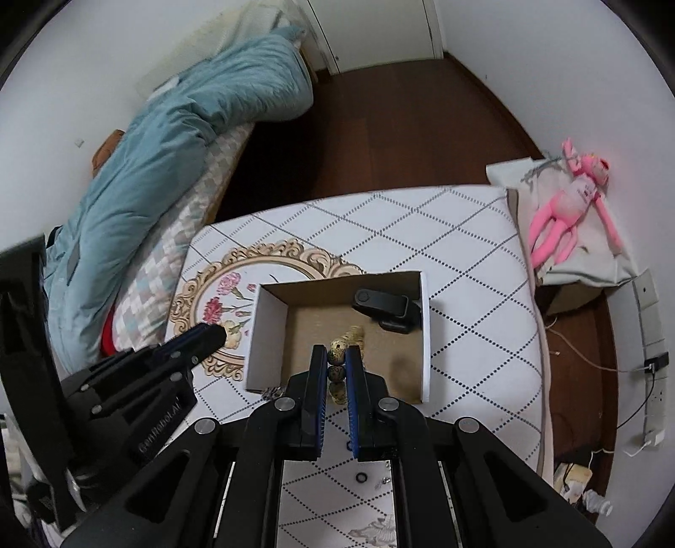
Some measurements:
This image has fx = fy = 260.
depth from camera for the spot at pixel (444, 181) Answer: about 34.3 inches
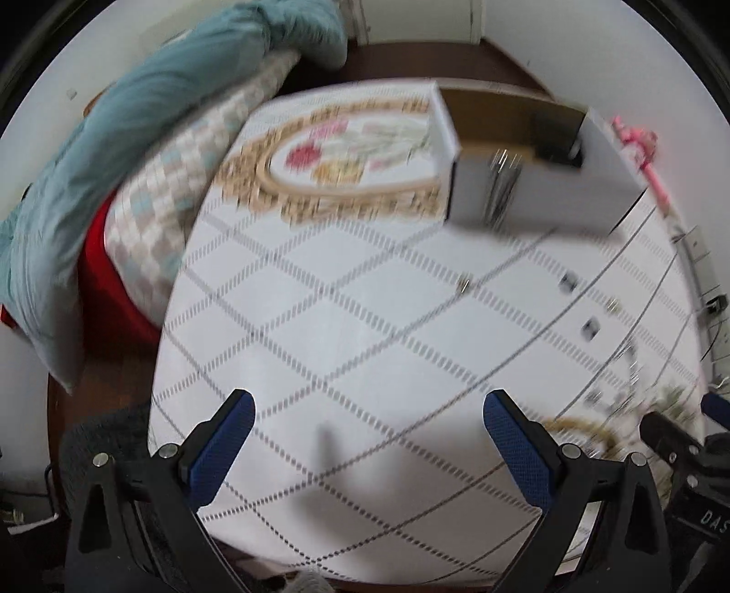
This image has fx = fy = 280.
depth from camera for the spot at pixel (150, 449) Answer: about 7.0 inches
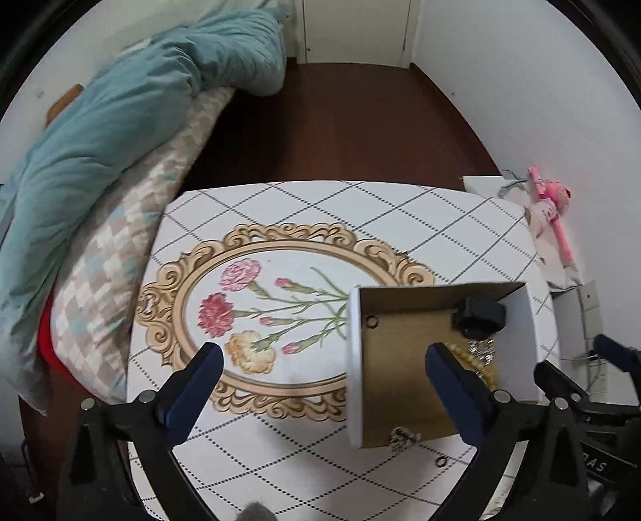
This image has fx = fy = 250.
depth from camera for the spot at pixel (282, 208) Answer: about 11.7 inches
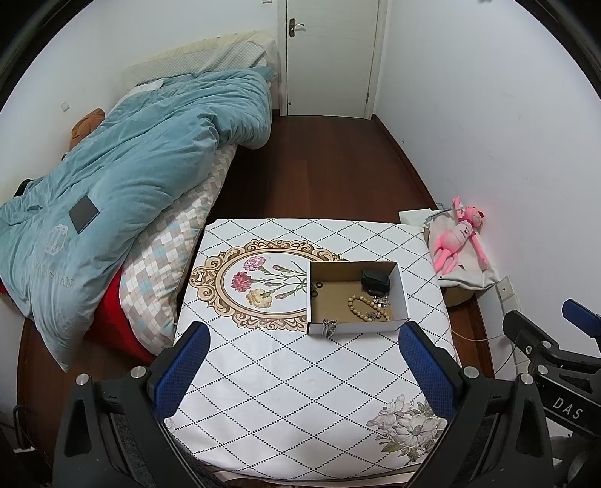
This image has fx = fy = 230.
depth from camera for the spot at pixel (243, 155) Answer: about 62.4 inches
